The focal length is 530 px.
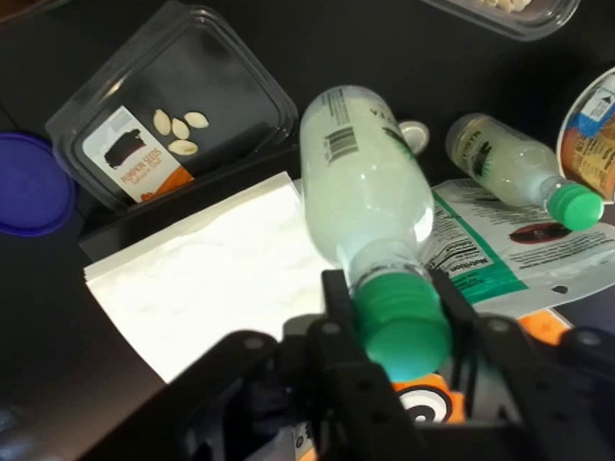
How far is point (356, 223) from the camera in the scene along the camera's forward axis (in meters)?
0.19

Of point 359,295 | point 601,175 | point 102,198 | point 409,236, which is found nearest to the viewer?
point 359,295

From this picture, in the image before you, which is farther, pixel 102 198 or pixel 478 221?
pixel 102 198

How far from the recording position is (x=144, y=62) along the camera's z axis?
1.292ft

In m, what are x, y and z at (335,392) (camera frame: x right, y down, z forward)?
(0.005, 0.029, 0.095)

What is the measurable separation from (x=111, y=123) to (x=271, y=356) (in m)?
0.34

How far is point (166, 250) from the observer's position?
1.206 feet

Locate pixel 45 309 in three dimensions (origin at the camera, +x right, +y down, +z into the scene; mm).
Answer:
(-242, 73, 479)

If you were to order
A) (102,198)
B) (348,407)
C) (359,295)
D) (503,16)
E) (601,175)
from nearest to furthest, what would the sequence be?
(348,407) → (359,295) → (503,16) → (601,175) → (102,198)

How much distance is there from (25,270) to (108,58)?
0.664 feet

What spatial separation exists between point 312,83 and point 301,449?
364 mm

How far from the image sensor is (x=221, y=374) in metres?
0.11

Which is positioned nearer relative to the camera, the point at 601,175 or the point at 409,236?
the point at 409,236

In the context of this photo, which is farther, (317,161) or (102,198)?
(102,198)

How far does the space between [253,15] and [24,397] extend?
42.6cm

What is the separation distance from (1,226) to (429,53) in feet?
1.23

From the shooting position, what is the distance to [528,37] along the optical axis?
37.1 centimetres

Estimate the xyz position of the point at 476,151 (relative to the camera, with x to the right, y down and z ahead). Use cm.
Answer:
(12.8, -6.0, 40.7)

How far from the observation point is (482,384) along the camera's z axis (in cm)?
12.2

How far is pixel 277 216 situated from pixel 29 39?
8.64 inches

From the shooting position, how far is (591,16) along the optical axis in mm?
436

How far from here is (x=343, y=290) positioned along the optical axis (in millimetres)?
150

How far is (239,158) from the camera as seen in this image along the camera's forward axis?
1.427 feet
